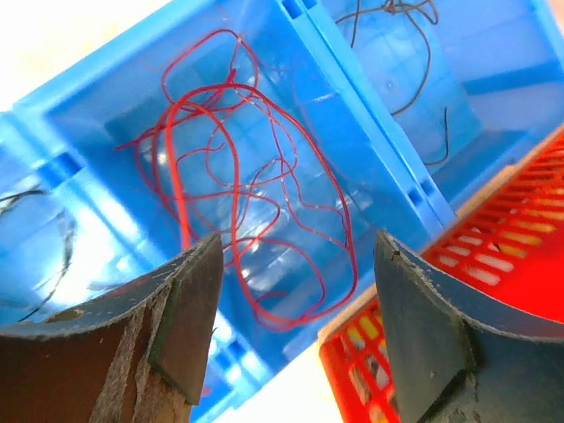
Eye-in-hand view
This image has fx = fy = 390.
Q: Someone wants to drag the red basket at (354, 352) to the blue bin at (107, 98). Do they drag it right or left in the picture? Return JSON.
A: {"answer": "left"}
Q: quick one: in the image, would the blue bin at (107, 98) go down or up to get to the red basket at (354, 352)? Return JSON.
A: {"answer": "down"}
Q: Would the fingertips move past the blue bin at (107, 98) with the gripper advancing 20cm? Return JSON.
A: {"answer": true}
